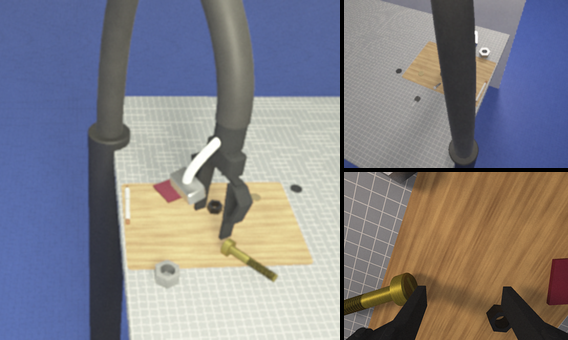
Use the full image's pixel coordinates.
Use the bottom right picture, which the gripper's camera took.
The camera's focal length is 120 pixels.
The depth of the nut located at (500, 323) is 14 cm.
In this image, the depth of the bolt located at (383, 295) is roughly 11 cm.
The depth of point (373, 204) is 12 cm.
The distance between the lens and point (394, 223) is 12 cm.
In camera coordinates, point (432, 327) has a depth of 15 cm.
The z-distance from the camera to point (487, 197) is 11 cm.
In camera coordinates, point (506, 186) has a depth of 11 cm.
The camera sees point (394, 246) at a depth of 12 cm.
